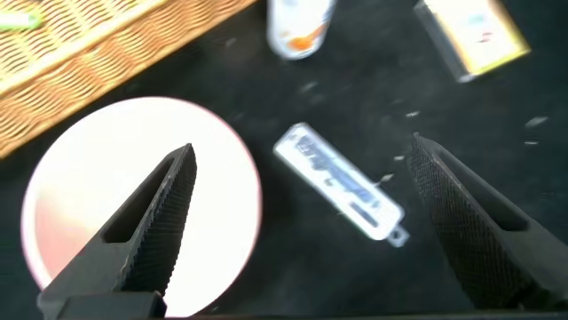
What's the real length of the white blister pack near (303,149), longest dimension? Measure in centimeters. roughly 14.6 cm
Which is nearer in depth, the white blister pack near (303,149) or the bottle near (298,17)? the bottle
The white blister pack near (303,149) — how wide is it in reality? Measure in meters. roughly 0.040 m
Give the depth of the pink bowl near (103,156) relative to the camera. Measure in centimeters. roughly 23.1 cm
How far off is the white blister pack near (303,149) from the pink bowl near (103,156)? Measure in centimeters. roughly 16.7 cm
